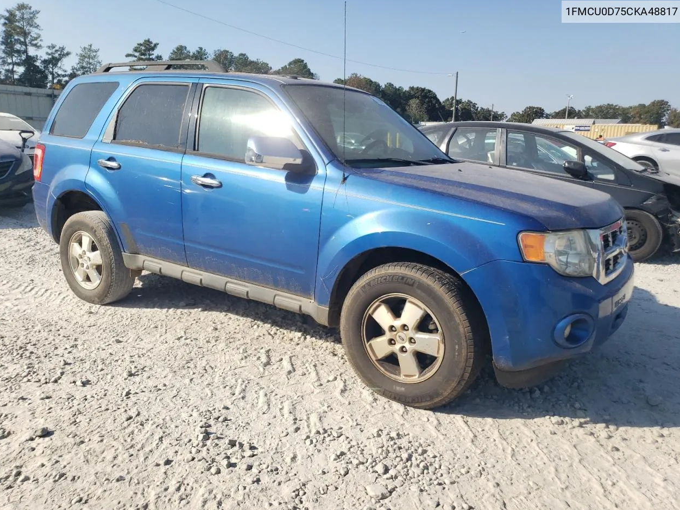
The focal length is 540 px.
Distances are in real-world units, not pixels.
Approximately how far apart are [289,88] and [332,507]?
8.74 ft

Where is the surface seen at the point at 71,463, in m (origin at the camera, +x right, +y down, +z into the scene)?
(-1.26, 0.98, 2.52)

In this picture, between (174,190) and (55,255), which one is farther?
(55,255)

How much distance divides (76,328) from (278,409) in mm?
2006

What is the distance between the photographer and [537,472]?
2584 mm

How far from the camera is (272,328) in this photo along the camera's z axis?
13.9ft

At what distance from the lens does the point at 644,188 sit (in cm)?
649

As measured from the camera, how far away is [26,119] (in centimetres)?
3512

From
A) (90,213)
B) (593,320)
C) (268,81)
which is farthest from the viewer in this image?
(90,213)

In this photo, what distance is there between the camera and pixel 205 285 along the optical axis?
3.97 meters

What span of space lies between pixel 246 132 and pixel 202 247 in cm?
88

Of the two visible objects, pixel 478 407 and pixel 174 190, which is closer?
pixel 478 407

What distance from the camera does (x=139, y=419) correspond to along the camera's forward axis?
291cm

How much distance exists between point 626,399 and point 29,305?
15.2ft

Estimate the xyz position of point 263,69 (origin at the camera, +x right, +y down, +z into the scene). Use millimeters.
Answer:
(-936, -2261, 6537)

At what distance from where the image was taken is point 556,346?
9.17 feet

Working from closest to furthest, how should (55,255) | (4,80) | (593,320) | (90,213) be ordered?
1. (593,320)
2. (90,213)
3. (55,255)
4. (4,80)

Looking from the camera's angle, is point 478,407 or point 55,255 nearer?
point 478,407

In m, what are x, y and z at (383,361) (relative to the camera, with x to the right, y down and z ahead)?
(0.26, 0.64, 3.22)

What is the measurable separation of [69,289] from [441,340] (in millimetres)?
3754

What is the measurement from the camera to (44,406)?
3006mm

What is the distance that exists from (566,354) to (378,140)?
76.8 inches

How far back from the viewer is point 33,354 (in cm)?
364
